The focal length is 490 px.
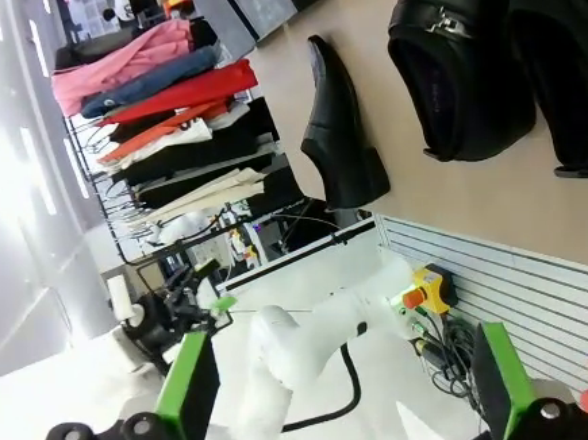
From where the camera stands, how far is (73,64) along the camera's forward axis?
2.061 meters

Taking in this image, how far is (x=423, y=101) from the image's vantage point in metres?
0.409

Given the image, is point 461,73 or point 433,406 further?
point 433,406

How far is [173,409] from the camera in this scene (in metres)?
0.111

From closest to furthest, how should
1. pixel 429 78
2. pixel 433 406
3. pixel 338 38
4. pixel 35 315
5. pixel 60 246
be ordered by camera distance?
pixel 429 78, pixel 338 38, pixel 433 406, pixel 35 315, pixel 60 246

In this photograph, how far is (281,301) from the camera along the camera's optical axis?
1421mm

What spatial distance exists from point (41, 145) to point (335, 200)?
5.430m

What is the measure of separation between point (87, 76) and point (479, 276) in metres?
1.888

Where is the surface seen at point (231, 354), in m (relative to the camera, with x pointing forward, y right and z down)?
(1.352, -0.179, 0.380)

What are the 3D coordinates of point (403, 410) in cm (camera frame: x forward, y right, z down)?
(134.4, 31.1, 56.5)

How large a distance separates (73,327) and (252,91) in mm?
3050

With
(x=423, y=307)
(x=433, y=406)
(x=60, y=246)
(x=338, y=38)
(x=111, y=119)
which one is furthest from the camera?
(x=60, y=246)

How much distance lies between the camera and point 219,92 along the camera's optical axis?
2107 mm

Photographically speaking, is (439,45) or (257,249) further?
(257,249)

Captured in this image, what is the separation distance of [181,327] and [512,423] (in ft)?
2.277

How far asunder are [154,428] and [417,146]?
0.573m

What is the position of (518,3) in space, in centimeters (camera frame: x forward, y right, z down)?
(24.5, 12.9, -12.6)

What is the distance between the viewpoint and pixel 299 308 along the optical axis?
140.6 cm

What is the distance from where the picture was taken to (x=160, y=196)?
2203mm

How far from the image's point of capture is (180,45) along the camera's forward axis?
2.041 meters

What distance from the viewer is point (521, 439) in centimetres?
8.4

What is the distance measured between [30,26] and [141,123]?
18.318 ft
